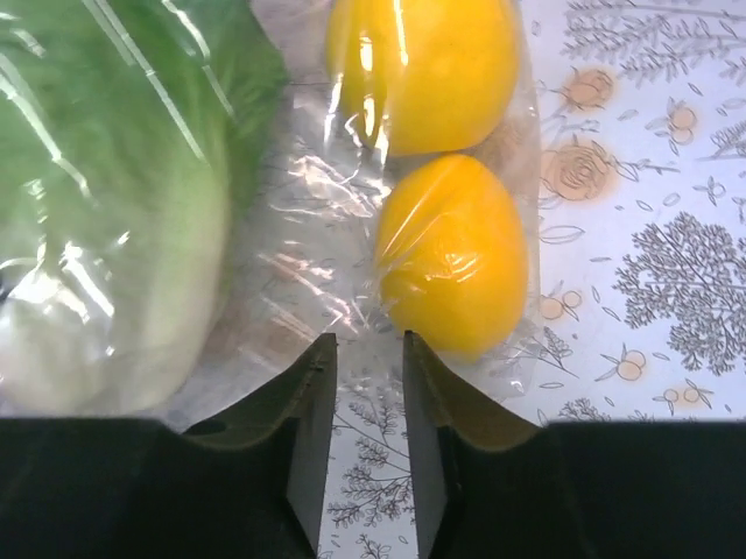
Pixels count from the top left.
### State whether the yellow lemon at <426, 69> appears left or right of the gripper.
Right.

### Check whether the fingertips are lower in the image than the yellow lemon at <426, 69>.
Yes.

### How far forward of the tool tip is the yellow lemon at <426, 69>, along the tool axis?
3.3 inches.

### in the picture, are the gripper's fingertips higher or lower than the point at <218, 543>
Higher.

